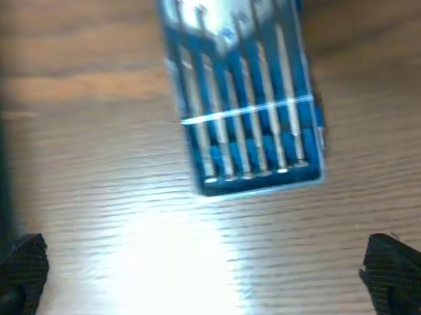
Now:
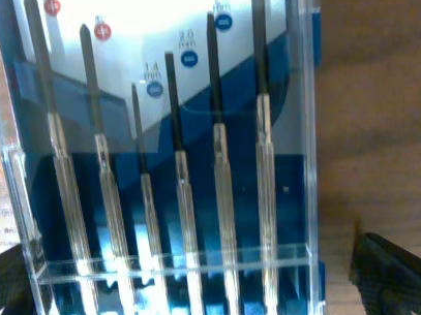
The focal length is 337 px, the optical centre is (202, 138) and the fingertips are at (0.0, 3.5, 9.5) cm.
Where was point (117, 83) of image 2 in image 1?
[212, 31]
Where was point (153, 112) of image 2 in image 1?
[229, 45]
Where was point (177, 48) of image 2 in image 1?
[237, 14]
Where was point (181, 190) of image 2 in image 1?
[244, 75]
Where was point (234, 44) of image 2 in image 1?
[263, 8]
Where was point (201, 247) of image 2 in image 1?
[256, 101]
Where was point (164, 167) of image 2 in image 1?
[236, 66]
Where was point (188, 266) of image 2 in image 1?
[250, 108]
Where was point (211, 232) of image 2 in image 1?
[261, 95]
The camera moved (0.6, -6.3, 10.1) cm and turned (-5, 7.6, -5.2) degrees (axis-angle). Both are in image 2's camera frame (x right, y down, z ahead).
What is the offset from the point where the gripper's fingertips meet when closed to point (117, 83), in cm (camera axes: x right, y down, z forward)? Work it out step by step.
In image 1: (212, 31)
Lens distortion: small
Without the rotation = (212, 31) rotated by (5, -7.6, 5.2) degrees = (178, -3)
Disparity in y = -3 - 83 = -86 px
Pixels from centre = -3 - 138 = -141 px
Depth = (focal length * move down - pixels from centre * move ahead) / disparity = (337 * (-6.3) - (-141) * 10.1) / (-86) = (-2123.1 - (-1424.1)) / (-86) = -699 / (-86) = 8.1 cm
Right of the camera = (x - centre x) * depth / focal length = (117 - 202) * 8.1 / 337 = -2.0 cm
Down from the camera = (y - centre y) * depth / focal length = (83 - 138) * 8.1 / 337 = -1.3 cm
Offset = (right, down, depth) - fingertips = (-2.0, -1.3, 8.1) - (0.0, 3.5, 9.5) = (-2.0, -4.8, -1.4) cm
Between the fingers? no
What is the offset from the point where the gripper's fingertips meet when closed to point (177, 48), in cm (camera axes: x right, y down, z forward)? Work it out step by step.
In image 1: (237, 14)
Lens distortion: small
Without the rotation = (237, 14) rotated by (5, -7.6, 5.2) degrees = (205, -18)
Disparity in y = -18 - 48 = -66 px
Pixels from centre = -18 - 138 = -156 px
Depth = (focal length * move down - pixels from centre * move ahead) / disparity = (337 * (-6.3) - (-156) * 10.1) / (-66) = (-2123.1 - (-1575.6)) / (-66) = -547.5 / (-66) = 8.3 cm
Right of the camera = (x - centre x) * depth / focal length = (177 - 202) * 8.3 / 337 = -0.6 cm
Down from the camera = (y - centre y) * depth / focal length = (48 - 138) * 8.3 / 337 = -2.2 cm
Offset = (right, down, depth) - fingertips = (-0.6, -2.2, 8.3) - (0.0, 3.5, 9.5) = (-0.6, -5.7, -1.2) cm
Between the fingers? no
